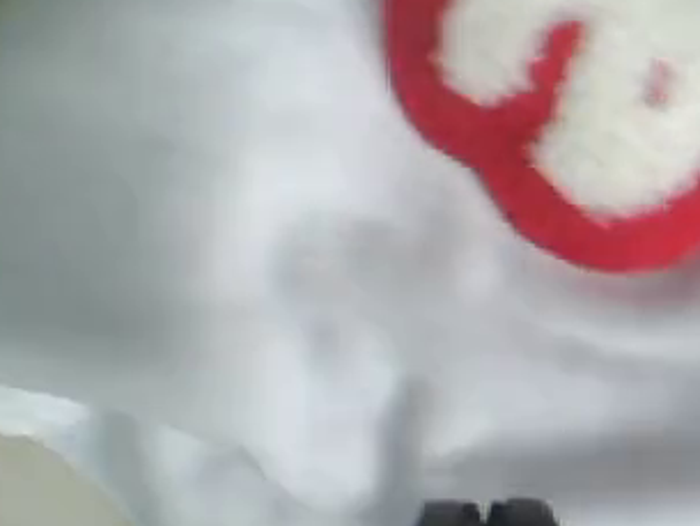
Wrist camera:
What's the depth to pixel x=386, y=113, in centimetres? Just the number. 17.8
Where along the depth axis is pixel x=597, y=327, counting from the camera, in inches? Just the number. 7.0
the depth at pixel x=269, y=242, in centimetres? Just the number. 17.6
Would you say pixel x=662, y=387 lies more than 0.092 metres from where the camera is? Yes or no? yes
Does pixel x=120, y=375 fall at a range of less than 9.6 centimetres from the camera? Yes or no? no
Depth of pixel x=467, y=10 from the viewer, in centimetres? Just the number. 17.0
